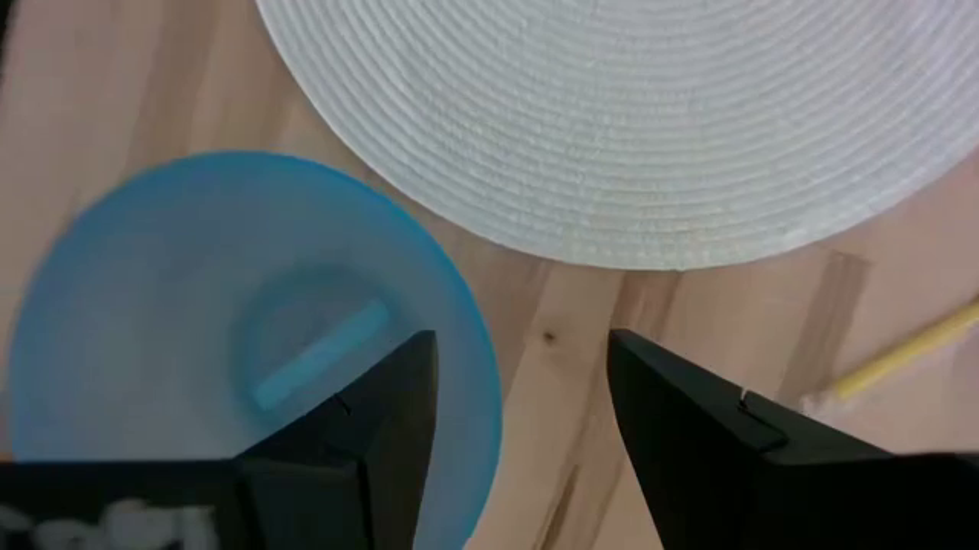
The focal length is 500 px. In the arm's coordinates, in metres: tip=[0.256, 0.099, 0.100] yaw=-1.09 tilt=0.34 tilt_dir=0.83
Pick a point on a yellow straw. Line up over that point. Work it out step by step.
Yellow straw: pixel (946, 330)
Spot straight below the gripper: (542, 302)
Gap right in the picture ≈ 0.174 m
Gap up in the picture ≈ -0.011 m
Picture right, in the arm's axes = (cos(yaw), sin(yaw)) = (cos(-1.09), sin(-1.09)) = (0.462, -0.887)
Picture up, in the arm's axes = (-sin(yaw), cos(yaw)) = (0.887, 0.462)
Move = gap right × picture right + gap up × picture up = 0.174 × (0.462, -0.887) + (-0.011) × (0.887, 0.462) = (0.071, -0.159) m
Target = tip + move = (0.256, 0.099) + (0.071, -0.159) = (0.327, -0.060) m
Length of the move = √(0.071² + (-0.159)²) = 0.174 m
Already lined up (within 0.02 m)? 0.174 ≥ 0.02, so no
